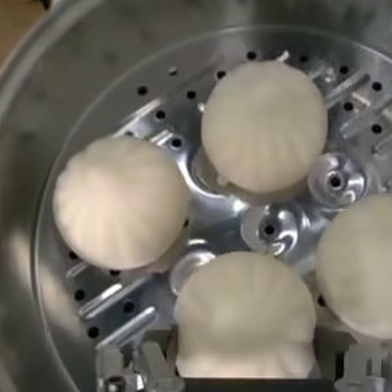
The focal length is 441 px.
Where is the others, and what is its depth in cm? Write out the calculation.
Location: (121, 200)
Opposite edges: (91, 144), (151, 264)
Apparent span = √((151 − 91)² + (264 − 144)²) = 134 px
True span ≈ 7.4 cm
Depth = focal length × true span / apparent span = 441 × 7.4 / 134 = 24.4 cm
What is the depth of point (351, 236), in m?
0.23
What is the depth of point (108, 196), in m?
0.23
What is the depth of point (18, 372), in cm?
19.5
